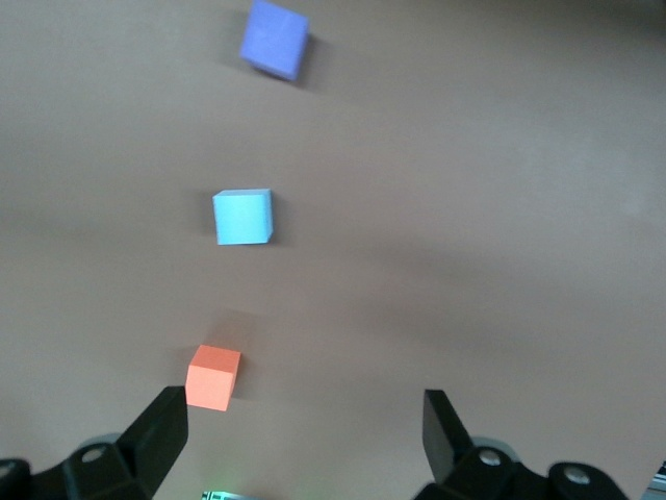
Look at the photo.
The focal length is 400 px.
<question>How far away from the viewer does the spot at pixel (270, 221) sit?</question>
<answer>The range from the camera to the spot at pixel (270, 221) is 52.2 cm.</answer>
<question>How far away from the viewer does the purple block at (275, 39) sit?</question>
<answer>The range from the camera to the purple block at (275, 39) is 43.8 cm.</answer>
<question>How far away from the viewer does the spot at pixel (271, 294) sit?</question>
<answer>The range from the camera to the spot at pixel (271, 294) is 58.2 cm.</answer>
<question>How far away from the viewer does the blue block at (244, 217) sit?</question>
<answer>The range from the camera to the blue block at (244, 217) is 48.9 cm.</answer>
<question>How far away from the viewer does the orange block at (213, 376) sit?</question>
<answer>The range from the camera to the orange block at (213, 376) is 55.2 cm.</answer>
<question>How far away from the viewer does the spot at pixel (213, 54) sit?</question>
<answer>The range from the camera to the spot at pixel (213, 54) is 48.9 cm.</answer>
